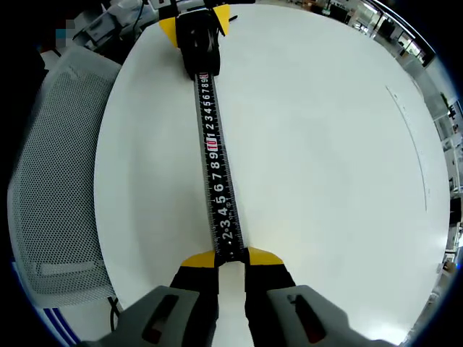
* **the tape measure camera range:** 0.12 metres
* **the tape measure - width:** 0.02 metres
